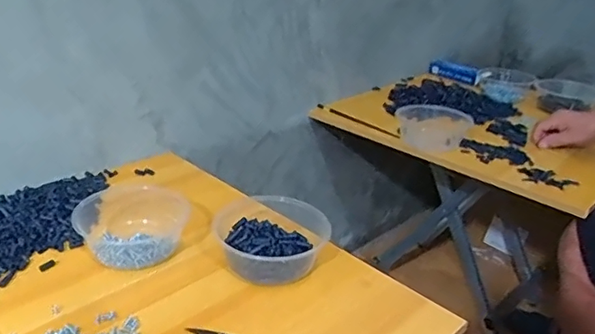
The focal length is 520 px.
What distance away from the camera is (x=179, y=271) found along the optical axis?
1.984 ft

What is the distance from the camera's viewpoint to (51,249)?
2.024 feet

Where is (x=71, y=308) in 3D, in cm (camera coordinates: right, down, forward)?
(-24.3, 15.3, 54.0)

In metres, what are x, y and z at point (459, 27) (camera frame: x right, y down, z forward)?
(0.382, -0.334, 1.264)

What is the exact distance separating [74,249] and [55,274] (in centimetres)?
4.4

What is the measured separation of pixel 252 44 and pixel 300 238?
444mm

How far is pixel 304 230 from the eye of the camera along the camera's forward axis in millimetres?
680

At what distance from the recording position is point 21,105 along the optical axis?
0.691 m

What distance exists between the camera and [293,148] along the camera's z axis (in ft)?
3.713

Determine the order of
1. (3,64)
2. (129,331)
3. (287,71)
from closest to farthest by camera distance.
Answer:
1. (129,331)
2. (3,64)
3. (287,71)

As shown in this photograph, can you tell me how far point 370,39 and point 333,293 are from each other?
790 mm

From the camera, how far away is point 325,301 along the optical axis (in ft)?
1.859

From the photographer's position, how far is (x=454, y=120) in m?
0.976

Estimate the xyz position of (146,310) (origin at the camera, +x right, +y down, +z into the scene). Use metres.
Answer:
(-0.160, 0.153, 0.538)

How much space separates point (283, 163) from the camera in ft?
3.612

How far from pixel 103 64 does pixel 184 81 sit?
145 mm

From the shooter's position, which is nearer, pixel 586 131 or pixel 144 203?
pixel 144 203

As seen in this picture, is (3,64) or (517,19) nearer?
(3,64)

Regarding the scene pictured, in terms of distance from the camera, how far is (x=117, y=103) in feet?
2.579

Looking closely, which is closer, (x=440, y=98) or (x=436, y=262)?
(x=440, y=98)

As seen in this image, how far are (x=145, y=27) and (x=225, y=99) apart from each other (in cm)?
20.9

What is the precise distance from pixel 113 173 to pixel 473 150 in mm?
604

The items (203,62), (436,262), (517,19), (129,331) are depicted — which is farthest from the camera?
(436,262)
